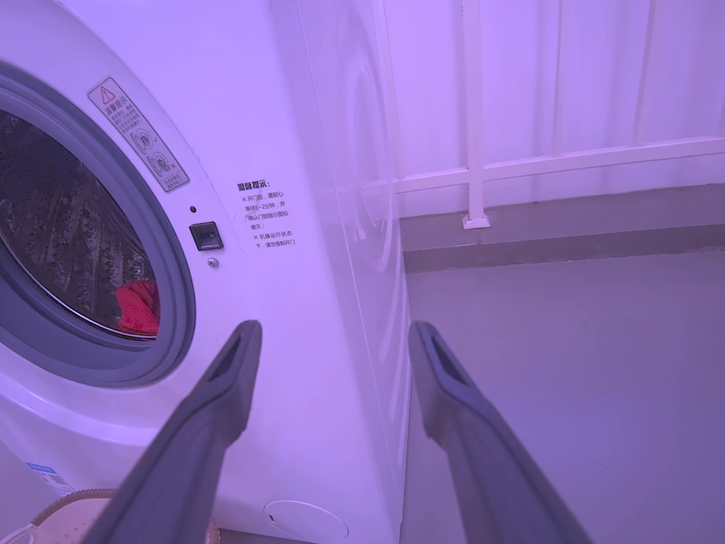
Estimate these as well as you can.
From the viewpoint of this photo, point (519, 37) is 84.8 centimeters away.
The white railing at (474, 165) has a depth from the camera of 96.8 centimeters.
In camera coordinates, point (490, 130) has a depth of 95.3 centimeters.
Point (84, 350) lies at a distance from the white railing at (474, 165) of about 90.8 centimeters.
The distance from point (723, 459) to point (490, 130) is 76.2 centimeters.
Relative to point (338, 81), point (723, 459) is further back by 22.0 centimeters.
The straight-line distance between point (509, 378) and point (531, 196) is 61.7 centimeters.
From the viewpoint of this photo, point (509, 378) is 68.3 centimeters away.
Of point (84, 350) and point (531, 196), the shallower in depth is point (84, 350).
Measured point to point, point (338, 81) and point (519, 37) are 77.3 centimeters apart.
